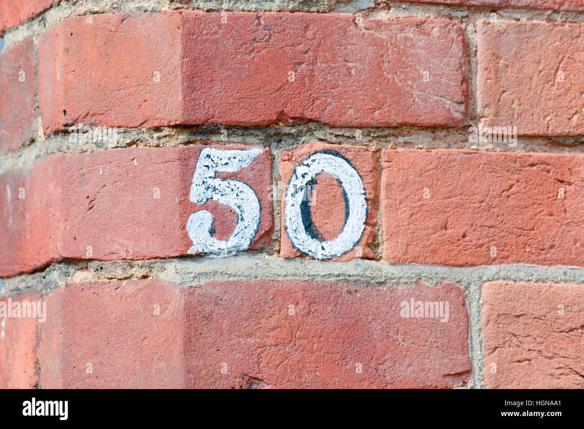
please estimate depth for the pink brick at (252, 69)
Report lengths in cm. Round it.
47 cm
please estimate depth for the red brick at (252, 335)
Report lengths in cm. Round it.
46 cm
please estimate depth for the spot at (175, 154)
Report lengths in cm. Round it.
46 cm
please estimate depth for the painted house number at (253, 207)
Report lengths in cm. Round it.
47 cm
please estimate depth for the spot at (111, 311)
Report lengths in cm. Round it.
47 cm
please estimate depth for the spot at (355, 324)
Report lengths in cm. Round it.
46 cm
